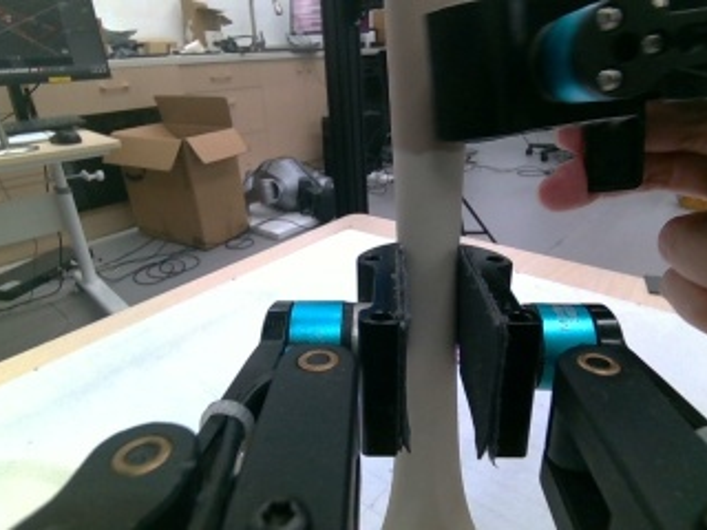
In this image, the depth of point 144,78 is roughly 8.3 ft.
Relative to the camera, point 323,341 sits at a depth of 0.3 ft.
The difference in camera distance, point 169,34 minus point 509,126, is 9.3 ft.
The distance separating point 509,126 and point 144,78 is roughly 9.3 ft.
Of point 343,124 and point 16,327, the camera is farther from point 16,327.
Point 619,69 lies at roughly 0.3 ft from the camera.
